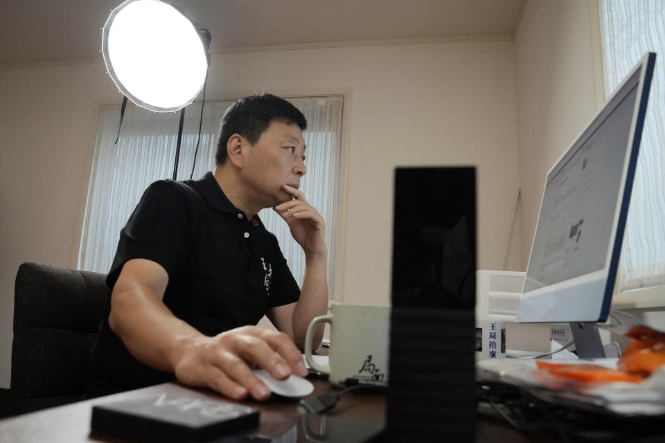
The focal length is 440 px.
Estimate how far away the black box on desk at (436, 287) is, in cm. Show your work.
Edges: (431, 167), (431, 442)
Physical span: about 15.9 cm
Span in pixels = 442 - 167 = 275 px
Depth = focal length * physical span / span in pixels = 440 * 15.9 / 275 = 25.4 cm
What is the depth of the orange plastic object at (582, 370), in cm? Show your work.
Edges: (538, 369), (642, 378)
Physical span: about 9.1 cm
Span in pixels = sqrt((642 - 538)^2 + (378 - 369)^2) = 104 px
Depth = focal length * physical span / span in pixels = 440 * 9.1 / 104 = 38.5 cm
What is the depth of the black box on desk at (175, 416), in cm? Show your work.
Edges: (90, 418), (259, 418)
Physical span: about 11.7 cm
Span in pixels = 259 - 90 = 169 px
Depth = focal length * physical span / span in pixels = 440 * 11.7 / 169 = 30.5 cm
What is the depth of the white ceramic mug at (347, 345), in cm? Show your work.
Edges: (304, 344), (389, 344)
Physical span: about 10.4 cm
Span in pixels = 389 - 304 = 85 px
Depth = focal length * physical span / span in pixels = 440 * 10.4 / 85 = 53.8 cm
